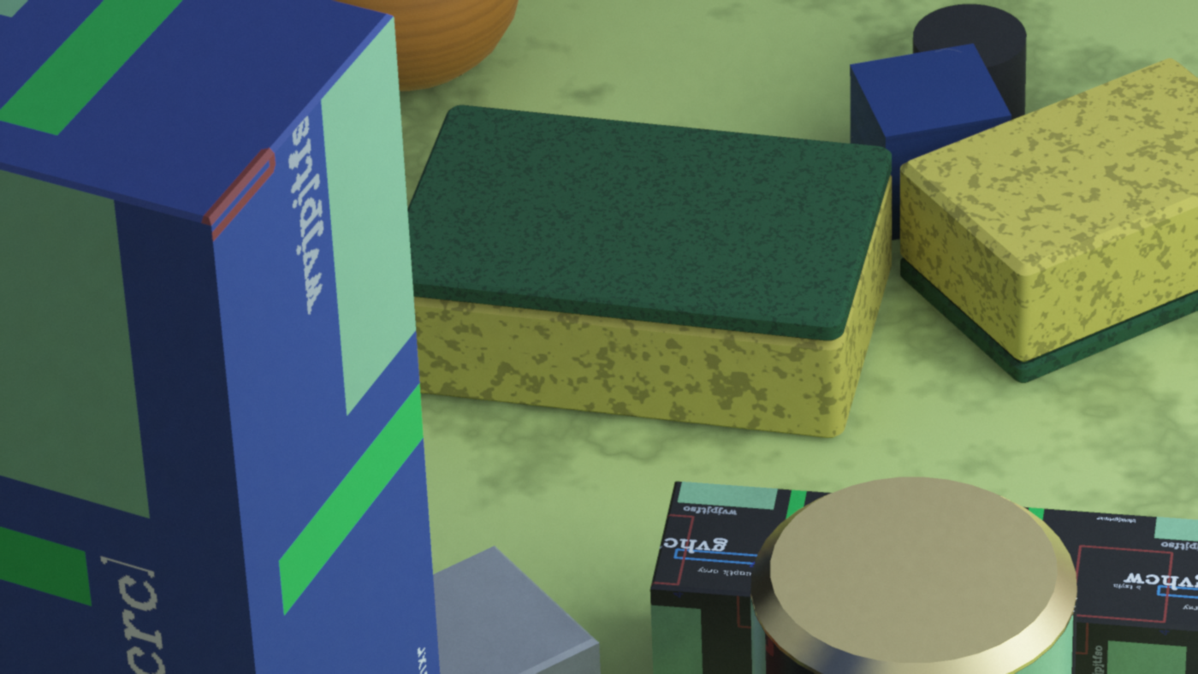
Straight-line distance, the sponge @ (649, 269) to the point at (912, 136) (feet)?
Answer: 0.3
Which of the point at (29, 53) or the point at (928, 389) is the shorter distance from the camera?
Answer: point at (29, 53)
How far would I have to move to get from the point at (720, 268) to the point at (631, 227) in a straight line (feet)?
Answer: 0.1
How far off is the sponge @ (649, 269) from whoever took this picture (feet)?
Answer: 4.2
